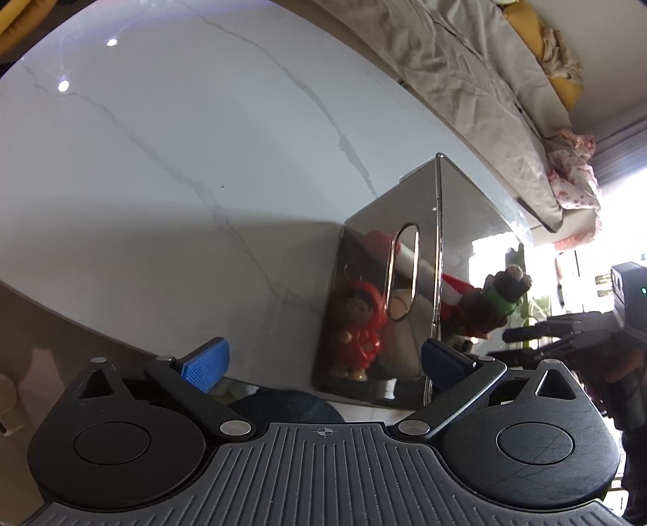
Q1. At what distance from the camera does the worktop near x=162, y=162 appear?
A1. about 236 mm

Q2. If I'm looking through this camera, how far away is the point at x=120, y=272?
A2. about 198 mm

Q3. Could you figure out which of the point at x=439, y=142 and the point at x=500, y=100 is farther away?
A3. the point at x=500, y=100

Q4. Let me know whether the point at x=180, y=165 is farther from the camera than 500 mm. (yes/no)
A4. no

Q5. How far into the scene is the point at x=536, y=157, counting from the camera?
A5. about 1061 mm

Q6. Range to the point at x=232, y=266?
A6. about 254 mm

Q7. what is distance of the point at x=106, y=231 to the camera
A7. about 196 mm

